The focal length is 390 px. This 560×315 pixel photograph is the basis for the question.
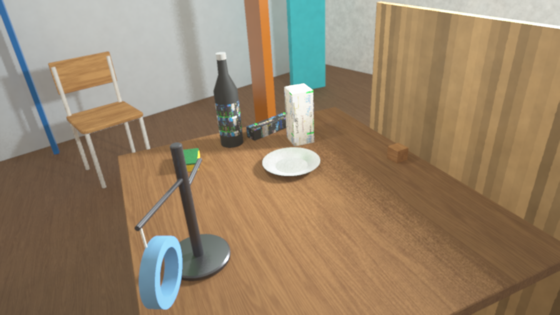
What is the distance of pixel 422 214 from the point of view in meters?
0.903

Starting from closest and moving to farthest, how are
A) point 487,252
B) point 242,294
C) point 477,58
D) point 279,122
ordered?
point 242,294 → point 487,252 → point 477,58 → point 279,122

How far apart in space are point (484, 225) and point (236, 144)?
75.2 centimetres

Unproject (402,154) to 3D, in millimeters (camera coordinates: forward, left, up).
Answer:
(1110, -352, 10)

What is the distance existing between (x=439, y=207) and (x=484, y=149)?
34.4 centimetres

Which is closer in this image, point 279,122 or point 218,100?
point 218,100

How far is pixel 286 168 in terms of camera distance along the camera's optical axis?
3.681ft

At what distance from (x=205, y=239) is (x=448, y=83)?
0.882 meters

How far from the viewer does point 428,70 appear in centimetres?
127.1

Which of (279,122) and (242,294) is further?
(279,122)

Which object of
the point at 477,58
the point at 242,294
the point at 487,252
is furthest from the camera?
the point at 477,58

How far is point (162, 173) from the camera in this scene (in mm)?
1147

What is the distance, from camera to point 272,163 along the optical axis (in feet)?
3.757

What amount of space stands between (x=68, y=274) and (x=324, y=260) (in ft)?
5.885

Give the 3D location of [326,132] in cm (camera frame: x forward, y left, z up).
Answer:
(132.9, -16.1, 8.5)

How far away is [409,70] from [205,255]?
38.09 inches

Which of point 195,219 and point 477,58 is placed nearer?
point 195,219

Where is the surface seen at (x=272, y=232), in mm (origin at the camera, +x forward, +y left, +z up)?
(879, 18, -170)

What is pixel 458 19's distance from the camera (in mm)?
1115

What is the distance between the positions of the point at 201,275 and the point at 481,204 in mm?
669

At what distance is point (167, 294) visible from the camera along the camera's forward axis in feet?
1.987

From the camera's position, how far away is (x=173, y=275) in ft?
2.082

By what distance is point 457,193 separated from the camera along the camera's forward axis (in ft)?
3.180
